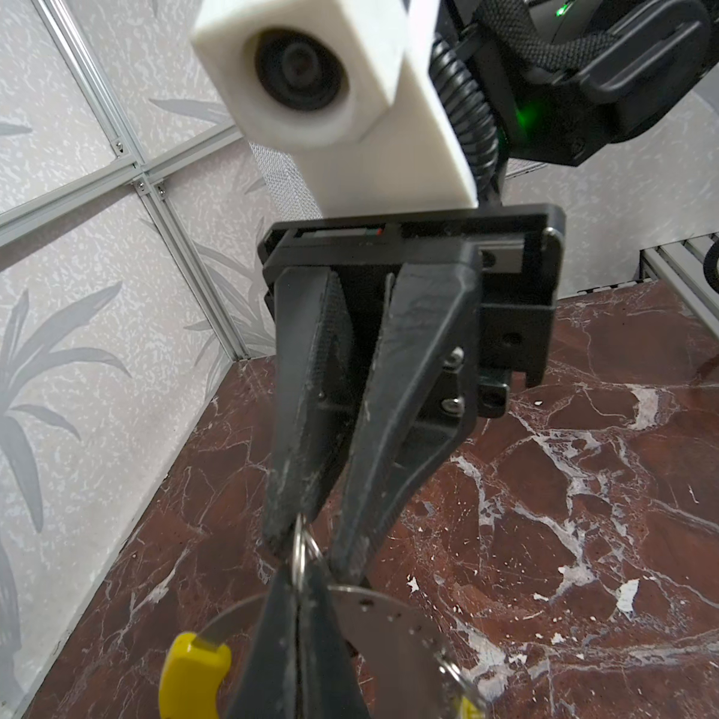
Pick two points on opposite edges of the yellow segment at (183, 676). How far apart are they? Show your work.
True size ≈ 1.6 cm
Opposite edges: (162, 672), (219, 685)
Apparent size = √((219 - 162)² + (685 - 672)²) = 58 px
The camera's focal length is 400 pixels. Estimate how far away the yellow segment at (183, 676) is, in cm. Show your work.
Depth = focal length · true size / apparent size = 400 · 1.6 / 58 = 11.0 cm
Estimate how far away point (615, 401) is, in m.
0.427
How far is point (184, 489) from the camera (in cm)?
59.3
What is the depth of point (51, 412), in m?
0.540
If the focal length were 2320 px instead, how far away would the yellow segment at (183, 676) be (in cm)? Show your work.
Depth = focal length · true size / apparent size = 2320 · 1.6 / 58 = 64.0 cm
